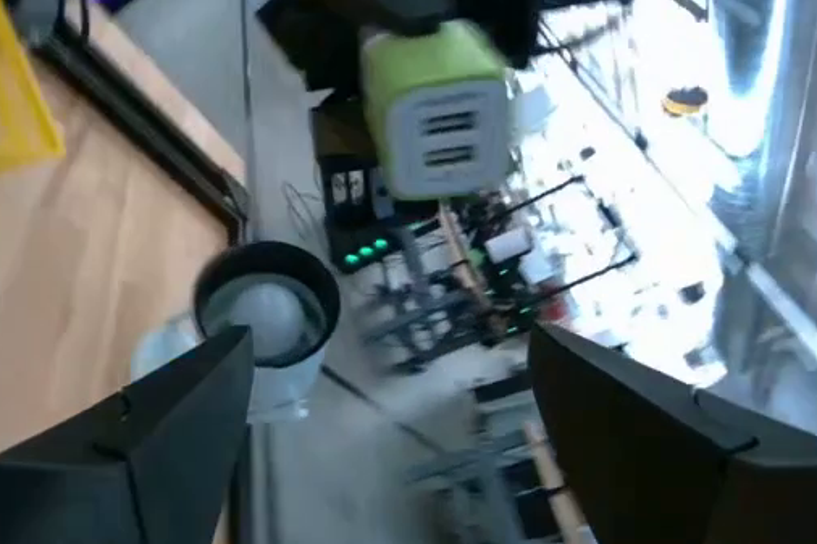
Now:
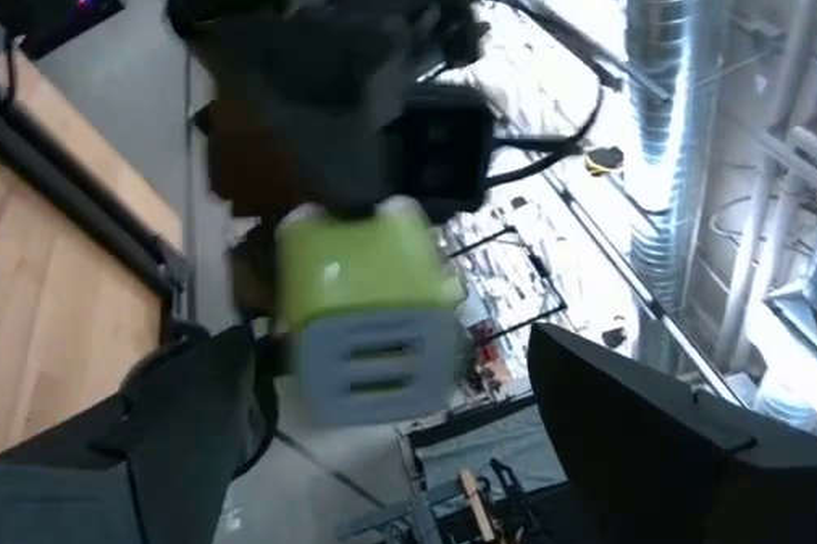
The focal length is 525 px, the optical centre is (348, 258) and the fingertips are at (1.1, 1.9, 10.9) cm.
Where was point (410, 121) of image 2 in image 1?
out of view
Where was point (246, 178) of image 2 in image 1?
[318, 54]
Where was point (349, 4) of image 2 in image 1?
out of view
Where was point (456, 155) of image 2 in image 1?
[506, 11]
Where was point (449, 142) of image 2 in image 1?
out of view
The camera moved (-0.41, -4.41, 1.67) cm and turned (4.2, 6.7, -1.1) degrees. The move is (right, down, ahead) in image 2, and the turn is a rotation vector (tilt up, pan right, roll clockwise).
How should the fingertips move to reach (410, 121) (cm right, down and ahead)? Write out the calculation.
Same point in image 1: out of view, so can't triangulate
Depth ~ 21.3 cm
Right of the camera = (x - centre x) * depth / focal length = (410 - 348) * 21.3 / 525 = 2.5 cm
Down from the camera = (y - centre y) * depth / focal length = (121 - 258) * 21.3 / 525 = -5.6 cm
From the fingertips = (right, down, depth) - fingertips = (2.5, -5.6, 21.3) - (1.1, 1.9, 10.9) = (1.4, -7.5, 10.4) cm
Between the fingers? no
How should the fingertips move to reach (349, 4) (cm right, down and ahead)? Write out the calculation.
Same point in image 1: out of view, so can't triangulate
Depth ~ 19.1 cm
Right of the camera = (x - centre x) * depth / focal length = (349 - 348) * 19.1 / 525 = 0.0 cm
Down from the camera = (y - centre y) * depth / focal length = (4 - 258) * 19.1 / 525 = -9.2 cm
From the fingertips = (right, down, depth) - fingertips = (0.0, -9.2, 19.1) - (1.1, 1.9, 10.9) = (-1.1, -11.1, 8.2) cm
Between the fingers? no
